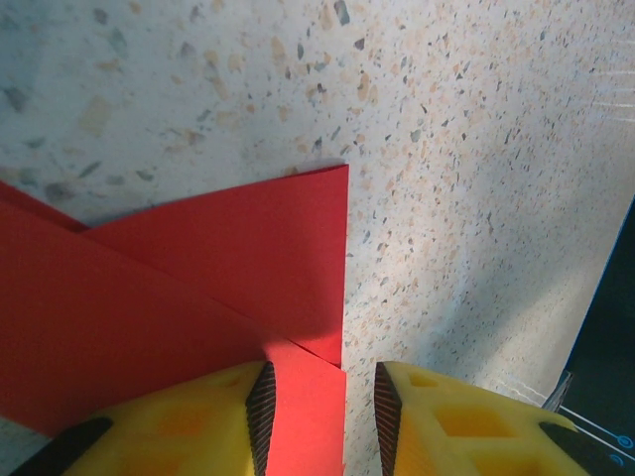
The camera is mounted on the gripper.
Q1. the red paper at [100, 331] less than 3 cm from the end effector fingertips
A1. nope

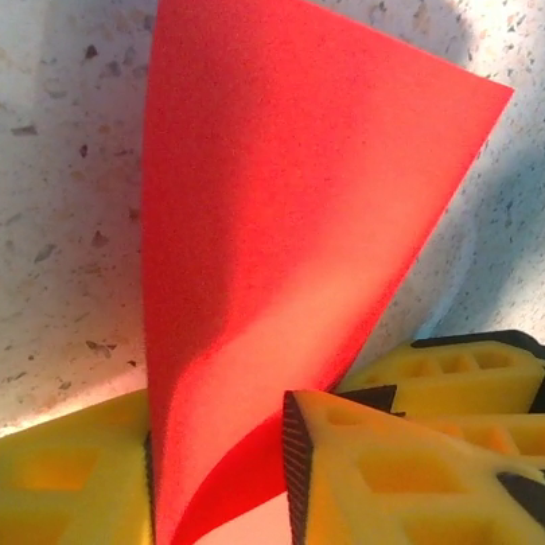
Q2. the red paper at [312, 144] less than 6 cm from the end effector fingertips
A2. yep

